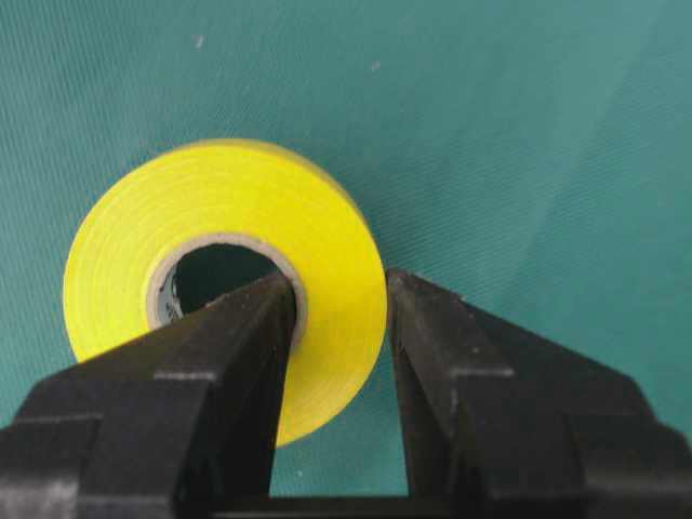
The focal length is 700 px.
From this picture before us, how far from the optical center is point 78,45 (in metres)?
0.184

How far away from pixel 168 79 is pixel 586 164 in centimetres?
12.5

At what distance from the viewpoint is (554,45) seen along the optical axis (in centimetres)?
20.9

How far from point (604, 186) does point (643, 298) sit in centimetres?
3.7

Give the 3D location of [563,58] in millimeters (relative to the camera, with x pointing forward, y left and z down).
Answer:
(210, -66, -63)

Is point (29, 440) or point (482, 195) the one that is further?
point (482, 195)

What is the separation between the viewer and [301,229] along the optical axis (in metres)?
0.156

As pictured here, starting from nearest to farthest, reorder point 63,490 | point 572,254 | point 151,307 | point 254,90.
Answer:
point 63,490
point 151,307
point 254,90
point 572,254

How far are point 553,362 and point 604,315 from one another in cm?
13.6

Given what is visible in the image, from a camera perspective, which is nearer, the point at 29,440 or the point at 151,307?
the point at 29,440

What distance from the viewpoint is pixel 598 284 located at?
215 millimetres

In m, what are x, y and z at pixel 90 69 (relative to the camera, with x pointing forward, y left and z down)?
(0.185, 0.066, -0.053)

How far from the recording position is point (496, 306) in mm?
209

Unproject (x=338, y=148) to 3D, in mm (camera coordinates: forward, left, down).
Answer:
(198, 1, -34)

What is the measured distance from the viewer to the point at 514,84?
0.680 ft

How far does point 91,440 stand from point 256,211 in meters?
0.088

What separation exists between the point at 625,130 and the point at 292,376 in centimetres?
13.0

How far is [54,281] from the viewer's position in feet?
0.608

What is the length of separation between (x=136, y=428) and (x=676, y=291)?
193mm

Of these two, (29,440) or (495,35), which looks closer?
(29,440)

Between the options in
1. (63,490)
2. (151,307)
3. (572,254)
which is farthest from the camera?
(572,254)

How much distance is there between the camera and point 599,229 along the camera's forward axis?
215 millimetres

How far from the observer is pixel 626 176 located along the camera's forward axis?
0.215 m
